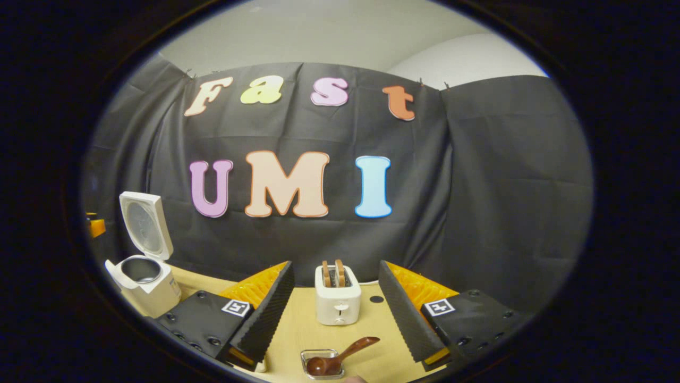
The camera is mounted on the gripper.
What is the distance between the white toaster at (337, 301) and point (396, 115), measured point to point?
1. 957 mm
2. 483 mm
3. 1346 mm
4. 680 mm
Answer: 1. 957 mm
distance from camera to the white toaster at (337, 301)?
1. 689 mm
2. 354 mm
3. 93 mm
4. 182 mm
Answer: 2. 354 mm
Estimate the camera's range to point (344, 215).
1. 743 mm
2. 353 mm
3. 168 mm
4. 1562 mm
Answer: 1. 743 mm
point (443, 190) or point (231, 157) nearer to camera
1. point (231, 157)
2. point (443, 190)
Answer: 1. point (231, 157)
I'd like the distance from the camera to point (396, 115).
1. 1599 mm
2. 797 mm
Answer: 2. 797 mm
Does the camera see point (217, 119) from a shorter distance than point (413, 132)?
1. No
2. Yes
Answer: 2. Yes
